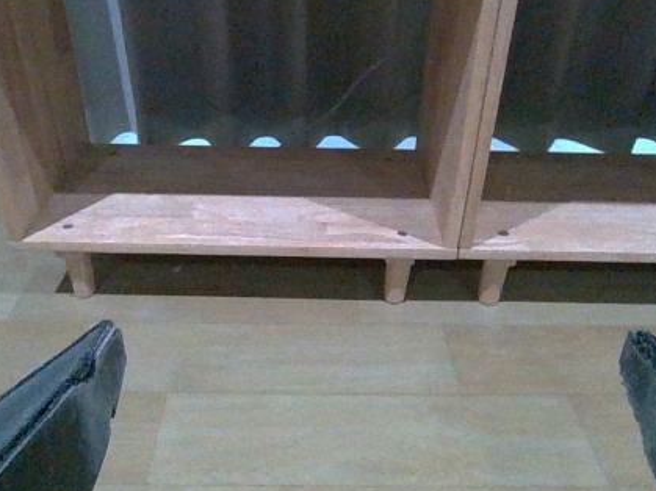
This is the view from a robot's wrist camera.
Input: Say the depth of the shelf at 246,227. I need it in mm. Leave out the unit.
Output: 815
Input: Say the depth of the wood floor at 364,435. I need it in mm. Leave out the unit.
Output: 747
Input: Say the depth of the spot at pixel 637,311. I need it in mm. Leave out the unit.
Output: 942
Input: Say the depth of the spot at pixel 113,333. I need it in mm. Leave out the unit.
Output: 96
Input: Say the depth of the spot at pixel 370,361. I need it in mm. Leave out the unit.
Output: 850
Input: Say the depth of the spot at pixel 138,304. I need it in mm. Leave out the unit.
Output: 932
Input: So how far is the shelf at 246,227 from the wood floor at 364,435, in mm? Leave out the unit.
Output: 297
